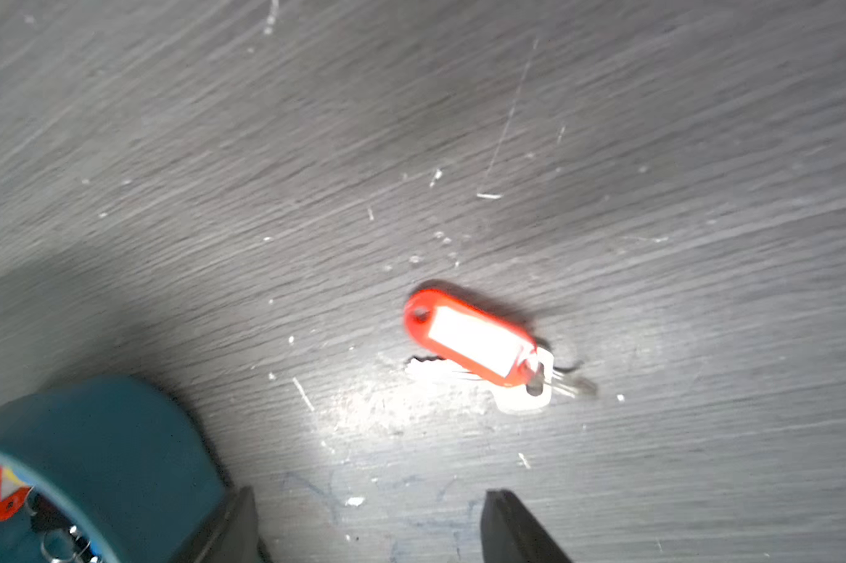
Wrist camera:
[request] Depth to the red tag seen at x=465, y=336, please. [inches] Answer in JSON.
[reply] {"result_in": 6}
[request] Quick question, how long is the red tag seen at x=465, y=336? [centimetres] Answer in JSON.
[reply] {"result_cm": 5}
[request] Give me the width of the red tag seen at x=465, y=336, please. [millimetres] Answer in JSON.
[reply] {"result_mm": 20}
